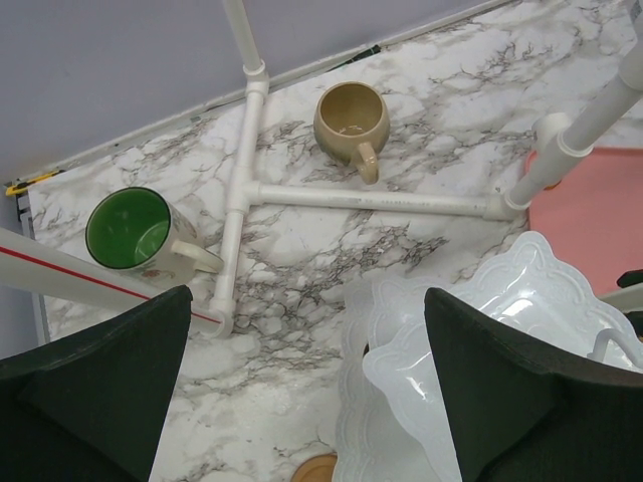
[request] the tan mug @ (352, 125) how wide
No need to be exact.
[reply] 10 cm
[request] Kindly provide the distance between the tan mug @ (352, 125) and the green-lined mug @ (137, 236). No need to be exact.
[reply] 32 cm
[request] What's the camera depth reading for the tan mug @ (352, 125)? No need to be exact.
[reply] 55 cm
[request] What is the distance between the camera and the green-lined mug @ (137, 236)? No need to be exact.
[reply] 51 cm
